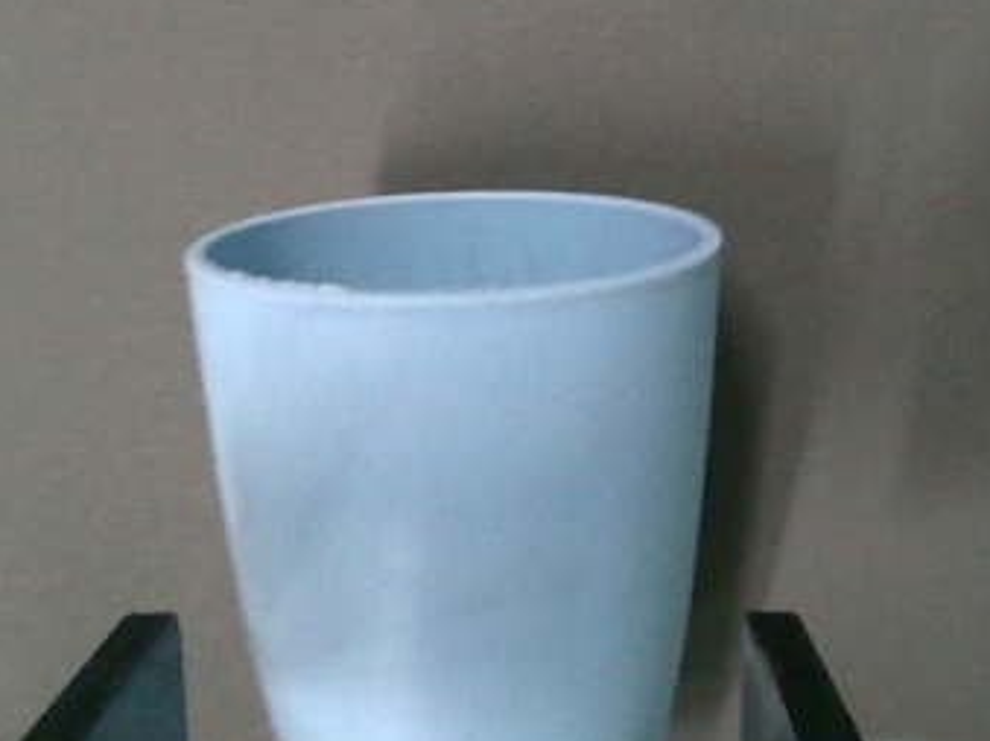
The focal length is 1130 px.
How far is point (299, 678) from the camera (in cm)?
16.3
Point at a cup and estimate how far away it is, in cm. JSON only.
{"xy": [465, 526], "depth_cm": 14.6}
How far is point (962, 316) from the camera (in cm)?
20.1
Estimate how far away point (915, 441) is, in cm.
20.5
